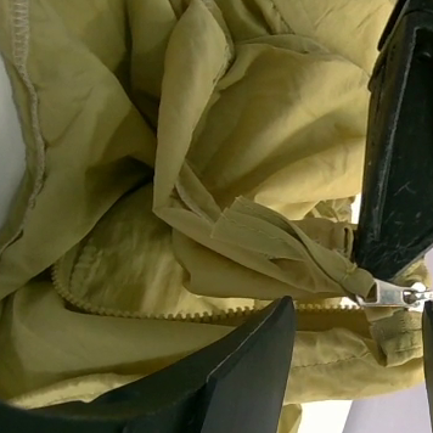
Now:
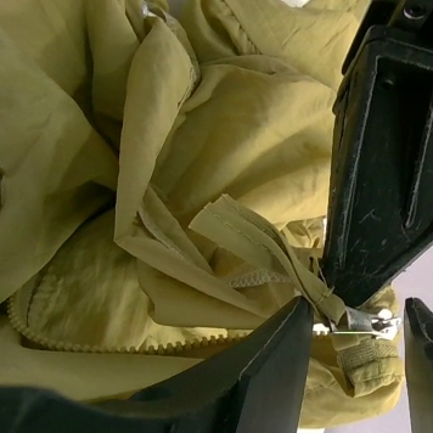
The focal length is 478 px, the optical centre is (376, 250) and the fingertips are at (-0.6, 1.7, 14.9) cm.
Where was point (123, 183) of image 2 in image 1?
[161, 156]
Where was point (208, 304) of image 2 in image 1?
[243, 274]
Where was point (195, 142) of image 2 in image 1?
[228, 120]
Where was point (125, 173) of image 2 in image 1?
[163, 146]
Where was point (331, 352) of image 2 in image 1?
[363, 323]
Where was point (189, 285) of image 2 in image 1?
[224, 255]
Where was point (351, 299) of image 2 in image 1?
[384, 271]
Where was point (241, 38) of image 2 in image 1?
[275, 18]
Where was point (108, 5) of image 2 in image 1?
out of view
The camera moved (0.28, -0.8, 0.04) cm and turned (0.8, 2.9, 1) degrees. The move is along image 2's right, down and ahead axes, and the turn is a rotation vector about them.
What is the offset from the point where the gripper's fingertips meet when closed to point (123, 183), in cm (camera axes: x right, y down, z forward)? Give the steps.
Same point in image 1: (161, 156)
Lens distortion: small
Corrected for the turn = (161, 156) rotated by (-0.8, -2.9, -1) degrees = (130, 165)
Shift in y = 165 - 183 = -18 px
Pixels from centre = 165 - 250 = -85 px
Depth = (focal length * move down - pixels from centre * move ahead) / shift = (478 * (-0.8) - (-85) * 0.04) / (-18) = (-382.4 - (-3.4)) / (-18) = -379 / (-18) = 21.1 cm
Right of the camera = (x - centre x) * depth / focal length = (123 - 376) * 21.1 / 478 = -11.2 cm
Down from the camera = (y - centre y) * depth / focal length = (183 - 250) * 21.1 / 478 = -3.0 cm
Offset = (right, down, depth) - fingertips = (-11.2, -3.0, 21.1) - (-0.6, 1.7, 14.9) = (-10.6, -4.7, 6.2) cm
Between the fingers? no
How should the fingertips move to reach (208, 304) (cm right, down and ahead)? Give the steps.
Same point in image 1: (243, 274)
Lens distortion: small
Corrected for the turn = (243, 274) rotated by (-0.8, -2.9, -1) degrees = (217, 284)
Shift in y = 284 - 304 = -20 px
Pixels from centre = 284 - 250 = 34 px
Depth = (focal length * move down - pixels from centre * move ahead) / shift = (478 * (-0.8) - 34 * 0.04) / (-20) = (-382.4 - 1.36) / (-20) = -383.76 / (-20) = 19.2 cm
Right of the camera = (x - centre x) * depth / focal length = (208 - 376) * 19.2 / 478 = -6.7 cm
Down from the camera = (y - centre y) * depth / focal length = (304 - 250) * 19.2 / 478 = 2.2 cm
Offset = (right, down, depth) - fingertips = (-6.7, 2.2, 19.2) - (-0.6, 1.7, 14.9) = (-6.1, 0.5, 4.3) cm
Between the fingers? no
